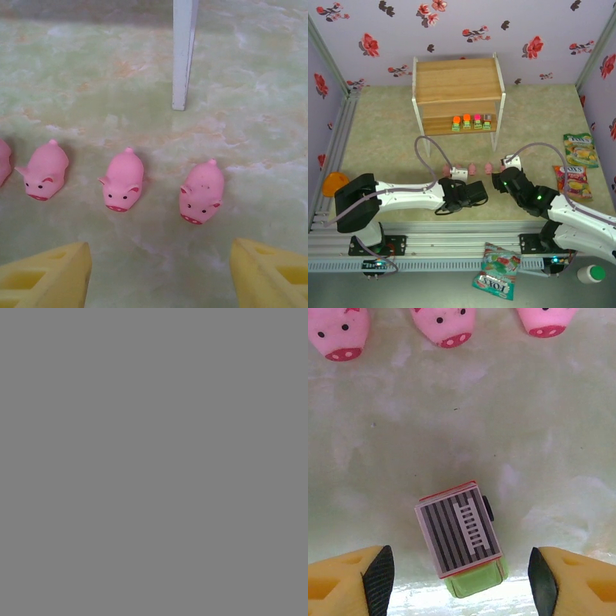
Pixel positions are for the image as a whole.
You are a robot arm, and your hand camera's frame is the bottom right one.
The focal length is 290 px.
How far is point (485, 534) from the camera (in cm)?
10.9
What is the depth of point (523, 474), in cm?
14.7
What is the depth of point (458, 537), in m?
0.109
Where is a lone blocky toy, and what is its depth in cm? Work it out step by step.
Location: (461, 537)
Endpoints: (431, 552), (493, 530)
Size in pixels = √((493 - 431)² + (552 - 530)²) = 66 px
Real size ≈ 2.5 cm
Depth = focal length · real size / size in pixels = 290 · 2.5 / 66 = 11.0 cm
